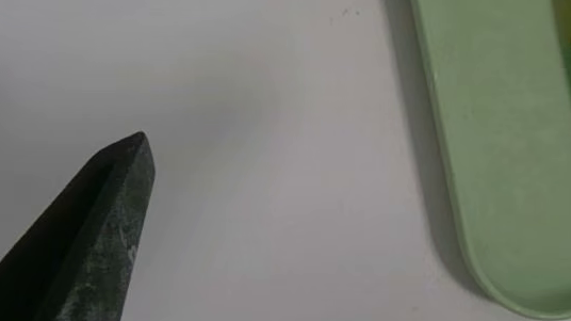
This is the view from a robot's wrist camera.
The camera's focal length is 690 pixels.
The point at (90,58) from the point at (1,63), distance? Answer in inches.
1.0 inches
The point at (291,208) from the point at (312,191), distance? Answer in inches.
0.4 inches
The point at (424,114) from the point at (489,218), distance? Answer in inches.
1.7 inches
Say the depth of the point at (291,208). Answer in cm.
23.3 centimetres
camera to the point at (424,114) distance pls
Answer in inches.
9.4 inches
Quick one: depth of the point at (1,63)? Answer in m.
0.225 metres
